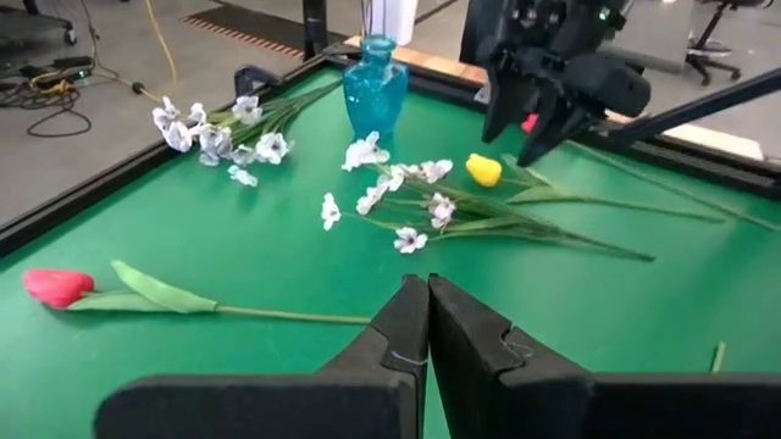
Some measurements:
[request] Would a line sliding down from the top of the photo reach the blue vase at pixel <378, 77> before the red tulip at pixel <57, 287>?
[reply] yes
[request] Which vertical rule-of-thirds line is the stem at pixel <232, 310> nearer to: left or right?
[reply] left
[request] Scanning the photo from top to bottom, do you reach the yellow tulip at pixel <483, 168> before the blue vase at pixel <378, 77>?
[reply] no
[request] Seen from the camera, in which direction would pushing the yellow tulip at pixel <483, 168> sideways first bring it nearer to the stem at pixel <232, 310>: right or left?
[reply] left
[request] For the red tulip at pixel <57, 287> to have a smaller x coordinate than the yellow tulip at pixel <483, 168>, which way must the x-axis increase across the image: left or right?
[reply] right
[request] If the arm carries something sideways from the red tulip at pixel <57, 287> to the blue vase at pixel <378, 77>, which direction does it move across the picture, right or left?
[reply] right
